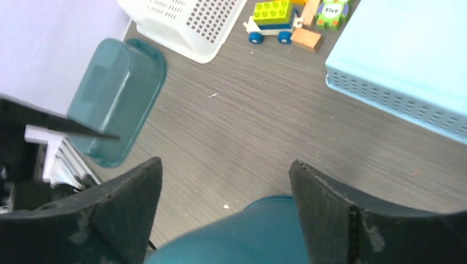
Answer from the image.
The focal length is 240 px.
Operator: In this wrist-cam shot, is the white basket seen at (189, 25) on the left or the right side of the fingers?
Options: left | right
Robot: left
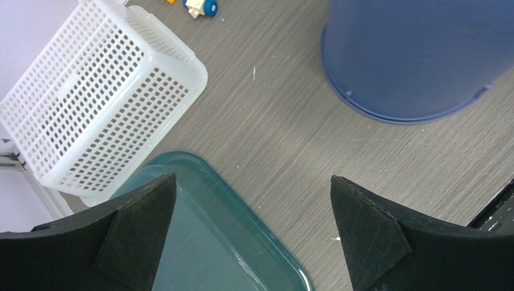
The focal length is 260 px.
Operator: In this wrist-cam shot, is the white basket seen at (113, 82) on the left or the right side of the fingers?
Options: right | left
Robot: left
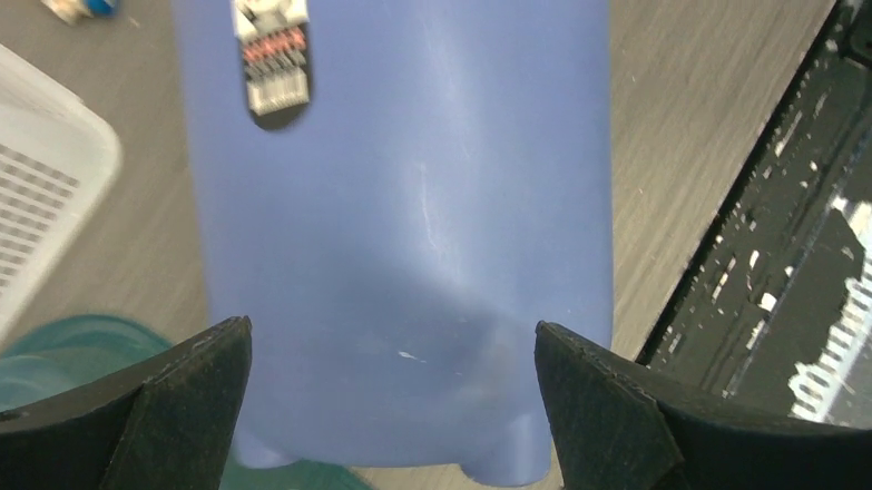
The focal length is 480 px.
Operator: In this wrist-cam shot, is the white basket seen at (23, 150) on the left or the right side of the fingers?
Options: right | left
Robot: left
